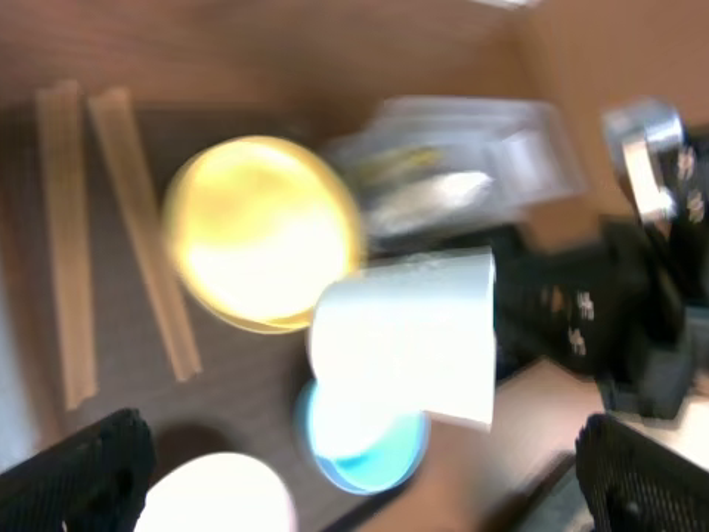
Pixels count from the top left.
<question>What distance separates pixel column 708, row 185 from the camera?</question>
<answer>189 mm or so.</answer>
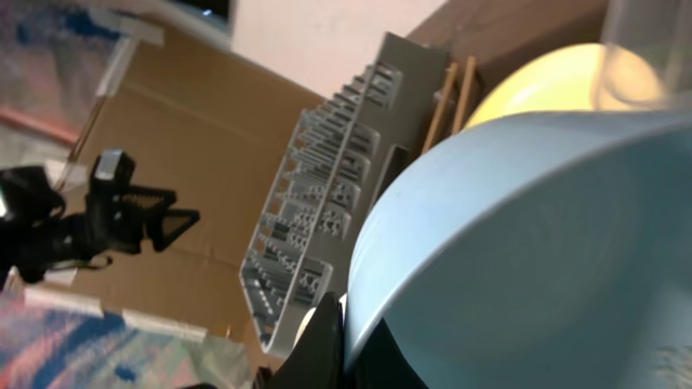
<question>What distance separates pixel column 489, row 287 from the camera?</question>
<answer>132 mm or so.</answer>
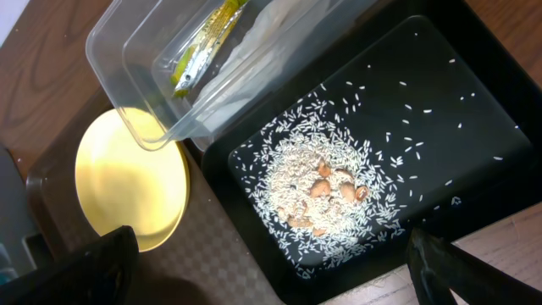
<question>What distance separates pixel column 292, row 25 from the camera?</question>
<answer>218 mm or so.</answer>
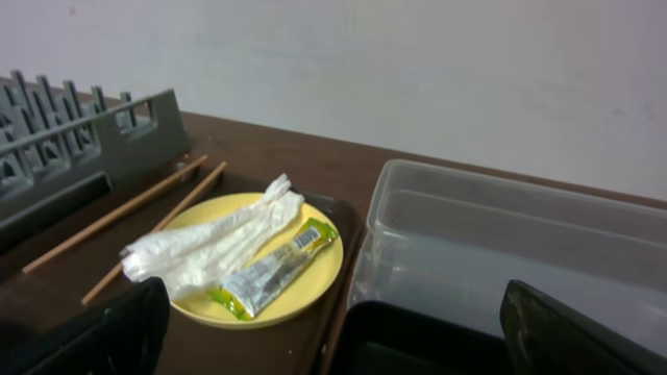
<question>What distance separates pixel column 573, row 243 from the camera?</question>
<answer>337 mm or so.</answer>
